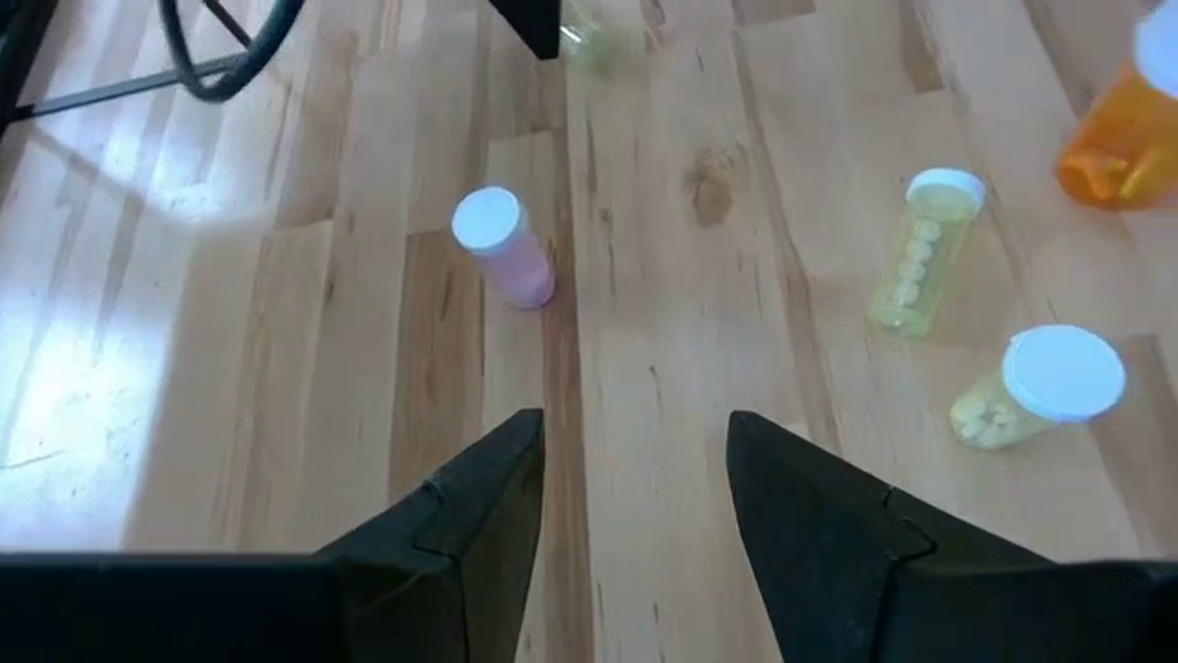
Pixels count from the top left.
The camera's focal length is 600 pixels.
How much jaw opening does the pink-bodied bottle seen at (488, 223) require?
(A) 2.4 cm (B) 4.9 cm (C) 10.0 cm (D) 20.6 cm
(A) 2.4 cm
Tell me which of the orange bottle seen at (1118, 159) and the small white cap seen at (1061, 361) sits nearer to the lens.
(A) the orange bottle (B) the small white cap
(B) the small white cap
